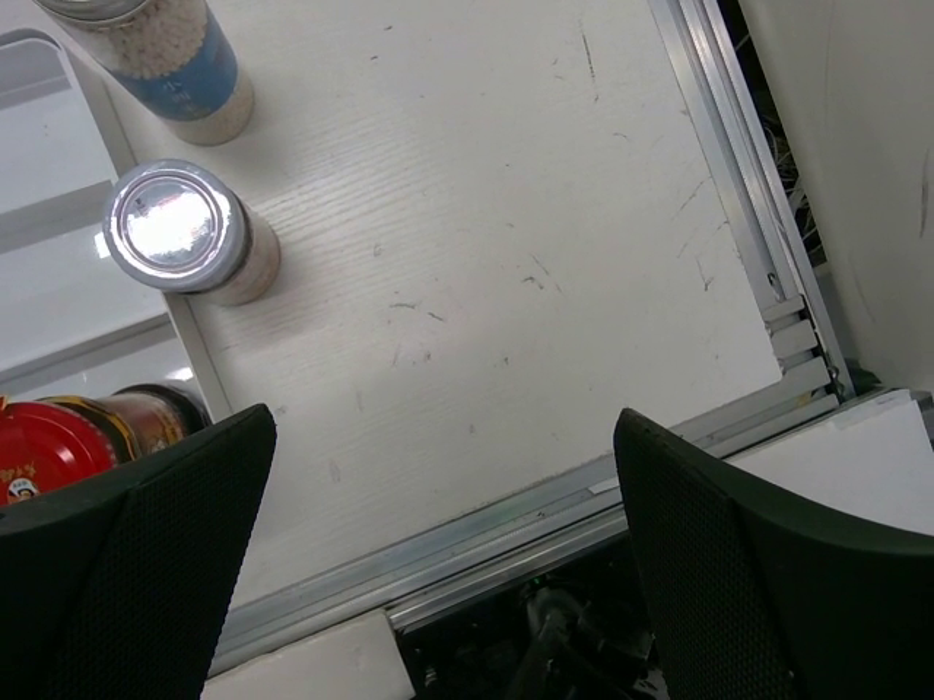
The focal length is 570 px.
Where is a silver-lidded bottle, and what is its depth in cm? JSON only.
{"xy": [180, 232], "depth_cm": 26.5}
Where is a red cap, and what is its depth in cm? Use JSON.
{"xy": [53, 448], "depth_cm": 21.8}
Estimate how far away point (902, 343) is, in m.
0.416
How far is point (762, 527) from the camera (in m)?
0.075
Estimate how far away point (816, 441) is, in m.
0.403
